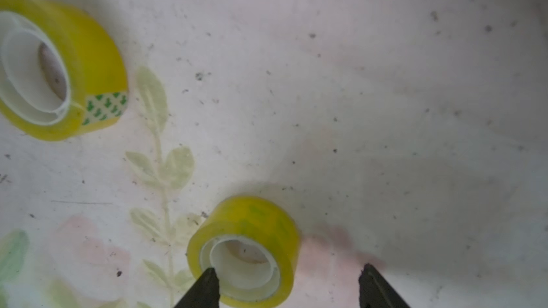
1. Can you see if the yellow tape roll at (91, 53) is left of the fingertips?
yes
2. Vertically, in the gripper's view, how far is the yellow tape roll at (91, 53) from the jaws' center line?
The yellow tape roll at (91, 53) is 83 millimetres up.
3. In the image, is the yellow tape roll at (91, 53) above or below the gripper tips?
In the image, the yellow tape roll at (91, 53) is above the gripper tips.
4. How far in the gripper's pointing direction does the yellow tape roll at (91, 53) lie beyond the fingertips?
Close to 23 millimetres.
